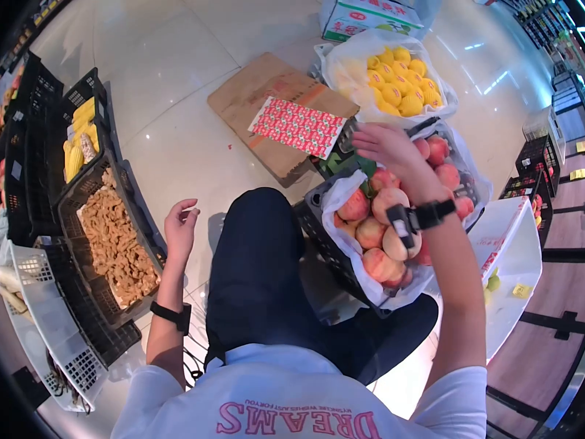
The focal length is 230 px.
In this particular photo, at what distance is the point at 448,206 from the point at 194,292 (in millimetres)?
730

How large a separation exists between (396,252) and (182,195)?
0.65 m

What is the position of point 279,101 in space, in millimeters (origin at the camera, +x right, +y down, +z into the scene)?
(-46, -366, 630)

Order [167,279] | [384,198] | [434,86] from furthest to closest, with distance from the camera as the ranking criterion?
[434,86]
[384,198]
[167,279]

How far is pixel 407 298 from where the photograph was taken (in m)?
0.45

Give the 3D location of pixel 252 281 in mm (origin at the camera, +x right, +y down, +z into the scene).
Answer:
(-82, 125, 437)

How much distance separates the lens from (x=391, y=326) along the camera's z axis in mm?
452

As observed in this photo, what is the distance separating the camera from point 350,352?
0.41 metres

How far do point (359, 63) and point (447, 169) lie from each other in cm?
43.5

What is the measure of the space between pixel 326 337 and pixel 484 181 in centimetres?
57.5

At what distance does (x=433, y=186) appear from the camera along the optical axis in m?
0.26

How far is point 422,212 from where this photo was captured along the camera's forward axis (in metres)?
0.28

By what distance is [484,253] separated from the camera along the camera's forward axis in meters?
0.54

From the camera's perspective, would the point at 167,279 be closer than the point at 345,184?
Yes

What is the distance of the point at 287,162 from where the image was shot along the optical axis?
1.885 feet

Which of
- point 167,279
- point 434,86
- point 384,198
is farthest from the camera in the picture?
point 434,86

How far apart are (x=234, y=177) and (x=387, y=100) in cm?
56.7

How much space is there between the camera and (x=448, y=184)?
49.9cm

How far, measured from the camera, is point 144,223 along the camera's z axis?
0.65 metres

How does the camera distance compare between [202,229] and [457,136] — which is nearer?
[457,136]

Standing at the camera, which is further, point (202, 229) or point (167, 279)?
point (202, 229)

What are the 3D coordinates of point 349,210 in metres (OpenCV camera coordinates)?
(0.122, -0.018, 0.472)

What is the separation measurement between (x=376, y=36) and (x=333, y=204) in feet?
2.16
